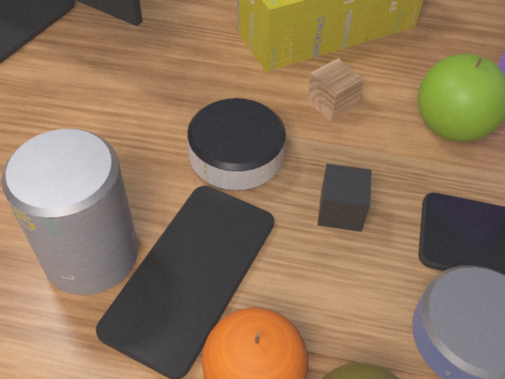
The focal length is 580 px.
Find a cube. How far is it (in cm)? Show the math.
Location: (345, 197)
Opposite edges: (341, 228), (349, 167)
Span in the image = sqrt((349 - 341)^2 + (228 - 167)^2) = 62 px
Real span ≈ 5.0 cm
Depth = focal length * real span / span in the image = 580 * 5.0 / 62 = 46.8 cm
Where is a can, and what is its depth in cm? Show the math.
Location: (236, 144)
Opposite edges: (188, 144), (284, 144)
Span in the image = 284 - 188 = 96 px
Real span ≈ 8.1 cm
Depth = focal length * real span / span in the image = 580 * 8.1 / 96 = 48.9 cm
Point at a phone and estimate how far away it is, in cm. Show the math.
Location: (185, 282)
Opposite edges: (135, 360), (232, 196)
Span in the image = sqrt((232 - 135)^2 + (360 - 196)^2) = 191 px
Real span ≈ 15.4 cm
Depth = focal length * real span / span in the image = 580 * 15.4 / 191 = 46.8 cm
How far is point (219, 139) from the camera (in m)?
0.489
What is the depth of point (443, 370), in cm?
39.4
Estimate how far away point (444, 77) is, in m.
0.502
